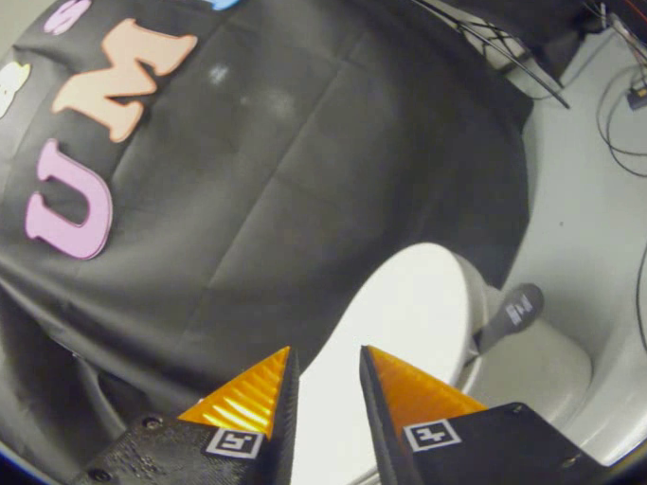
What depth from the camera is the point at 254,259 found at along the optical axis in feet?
1.983

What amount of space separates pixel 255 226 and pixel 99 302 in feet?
1.679

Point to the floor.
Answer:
(606,206)

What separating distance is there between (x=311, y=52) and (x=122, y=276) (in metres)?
0.735

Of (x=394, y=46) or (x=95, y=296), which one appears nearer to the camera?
(x=394, y=46)

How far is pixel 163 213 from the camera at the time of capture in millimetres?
594

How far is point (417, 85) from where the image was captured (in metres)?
0.554

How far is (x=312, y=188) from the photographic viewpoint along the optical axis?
0.585 meters

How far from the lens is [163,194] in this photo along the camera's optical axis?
23.09 inches

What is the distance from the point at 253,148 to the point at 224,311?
397mm

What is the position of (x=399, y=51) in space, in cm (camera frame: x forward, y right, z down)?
(53.7, 16.9, -48.4)

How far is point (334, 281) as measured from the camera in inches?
24.22

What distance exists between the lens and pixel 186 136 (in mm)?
563

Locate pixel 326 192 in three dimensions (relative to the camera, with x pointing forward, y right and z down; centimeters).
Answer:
(58.6, 0.5, -11.0)

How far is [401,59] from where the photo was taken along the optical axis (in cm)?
54.1

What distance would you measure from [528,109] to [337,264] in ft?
2.617
